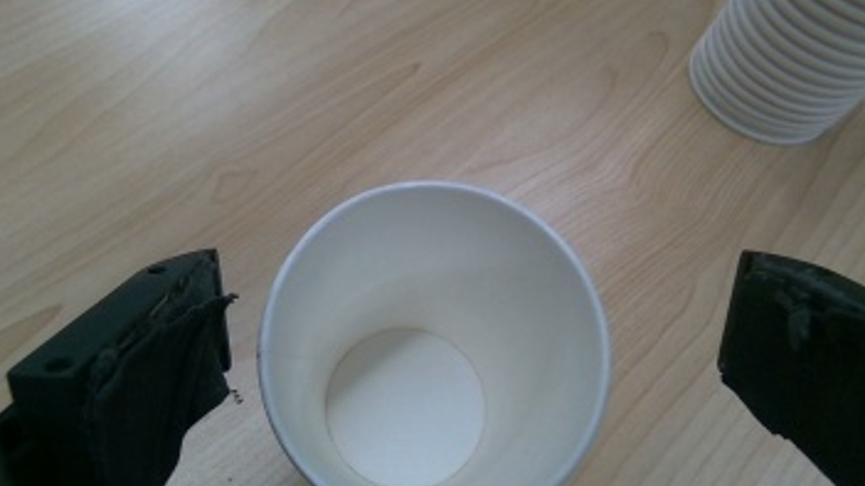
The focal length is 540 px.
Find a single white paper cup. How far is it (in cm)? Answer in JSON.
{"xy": [432, 349], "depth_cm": 18.7}
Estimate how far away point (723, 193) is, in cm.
23.2
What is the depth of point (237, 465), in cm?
16.6
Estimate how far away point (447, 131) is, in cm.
23.1
